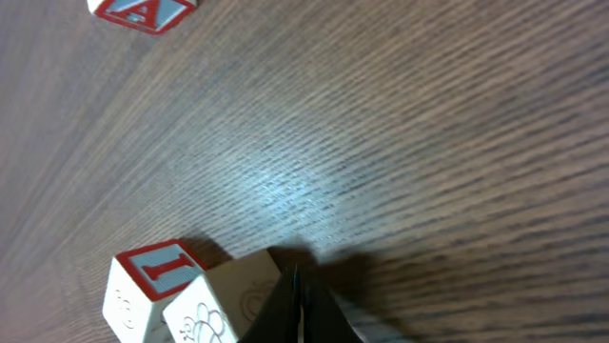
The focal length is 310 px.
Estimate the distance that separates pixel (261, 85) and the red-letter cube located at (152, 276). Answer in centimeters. 8.4 centimetres
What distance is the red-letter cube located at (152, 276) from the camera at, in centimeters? 11.8 centimetres
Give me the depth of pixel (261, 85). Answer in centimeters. 11.3 centimetres
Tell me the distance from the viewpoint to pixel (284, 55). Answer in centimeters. 10.7 centimetres
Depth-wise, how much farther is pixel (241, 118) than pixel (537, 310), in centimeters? 4.8 centimetres
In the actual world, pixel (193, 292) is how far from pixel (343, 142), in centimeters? 6.6 centimetres
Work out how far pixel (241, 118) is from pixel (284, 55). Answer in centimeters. 2.9 centimetres
